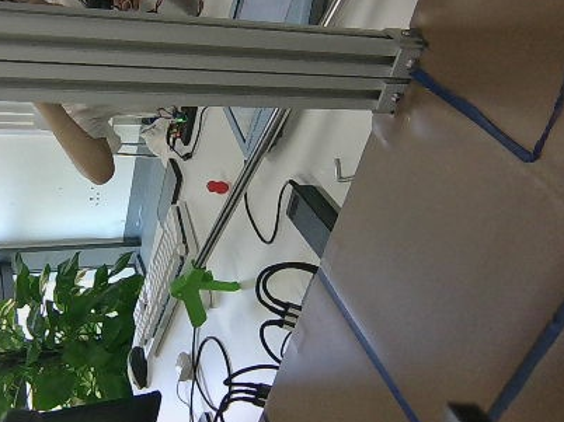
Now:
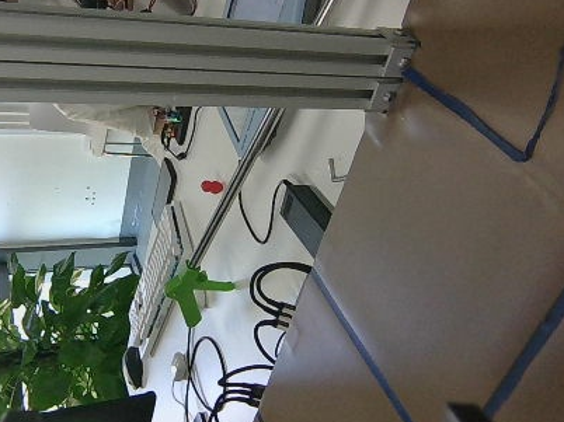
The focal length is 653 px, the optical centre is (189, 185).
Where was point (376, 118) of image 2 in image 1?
[384, 119]
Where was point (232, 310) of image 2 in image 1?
[237, 310]
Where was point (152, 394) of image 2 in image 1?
[156, 394]
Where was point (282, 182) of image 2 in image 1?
[288, 183]
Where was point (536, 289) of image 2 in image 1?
[544, 289]
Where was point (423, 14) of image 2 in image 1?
[430, 15]
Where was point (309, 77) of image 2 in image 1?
[317, 78]
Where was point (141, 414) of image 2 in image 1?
[145, 414]
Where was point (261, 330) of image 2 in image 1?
[267, 330]
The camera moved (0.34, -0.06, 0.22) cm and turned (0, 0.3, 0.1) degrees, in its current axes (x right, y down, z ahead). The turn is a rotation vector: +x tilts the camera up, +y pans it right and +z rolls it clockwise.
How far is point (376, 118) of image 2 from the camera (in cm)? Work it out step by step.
In image 1: (384, 119)
Lens distortion: small
Without the rotation = (384, 119) rotated by (0, -0.3, -0.1) degrees = (380, 119)
Shift in x = 380 − 376 = 4 px, too small to triangulate
Depth ≈ 56.8 cm
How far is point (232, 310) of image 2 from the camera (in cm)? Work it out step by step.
In image 1: (237, 310)
Lens distortion: small
Without the rotation = (237, 310) rotated by (0, -0.3, -0.1) degrees = (234, 310)
Shift in x = 234 − 232 = 2 px, too small to triangulate
Depth ≈ 106.4 cm
